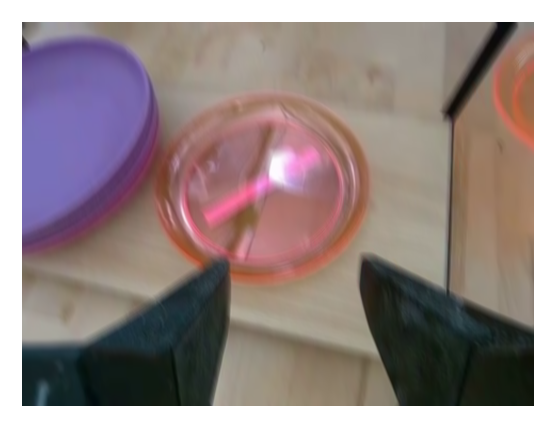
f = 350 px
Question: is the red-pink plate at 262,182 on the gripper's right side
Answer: No

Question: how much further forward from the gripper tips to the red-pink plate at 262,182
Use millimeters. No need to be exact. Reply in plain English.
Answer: Roughly 164 millimeters ahead of the tips.

